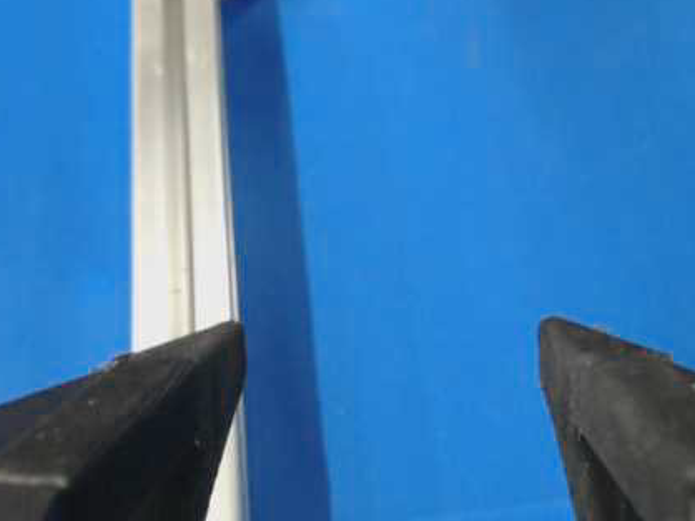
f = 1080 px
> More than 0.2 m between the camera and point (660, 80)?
Yes.
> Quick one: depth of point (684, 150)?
0.387 m from the camera.
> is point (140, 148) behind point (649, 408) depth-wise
Yes.
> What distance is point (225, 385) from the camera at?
It's 0.145 m away.
